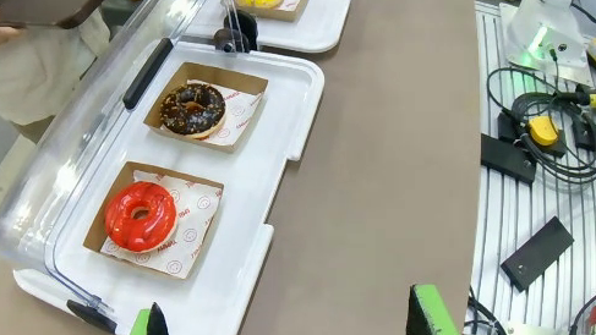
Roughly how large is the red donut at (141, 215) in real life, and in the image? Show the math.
Actual span ≈ 8.9 cm
Opposite edges: (105, 217), (176, 217)
Span in pixels = 176 − 105 = 71 px
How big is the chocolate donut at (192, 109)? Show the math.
Actual span ≈ 9.1 cm
Opposite edges: (163, 102), (223, 116)
Span in pixels = √((223 − 163)² + (116 − 102)²) = 62 px
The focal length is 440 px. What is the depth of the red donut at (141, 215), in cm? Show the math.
Depth = focal length × actual span / span in pixels = 440 × 8.9 / 71 = 55.2 cm
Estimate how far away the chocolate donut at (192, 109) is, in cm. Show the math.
Depth = focal length × actual span / span in pixels = 440 × 9.1 / 62 = 64.6 cm
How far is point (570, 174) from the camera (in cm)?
66.5
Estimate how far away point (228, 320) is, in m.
0.462
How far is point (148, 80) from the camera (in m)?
0.423
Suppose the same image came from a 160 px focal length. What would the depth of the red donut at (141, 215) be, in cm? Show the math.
Depth = focal length × actual span / span in pixels = 160 × 8.9 / 71 = 20.1 cm
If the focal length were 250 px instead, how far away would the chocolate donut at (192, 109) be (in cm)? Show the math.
Depth = focal length × actual span / span in pixels = 250 × 9.1 / 62 = 36.7 cm
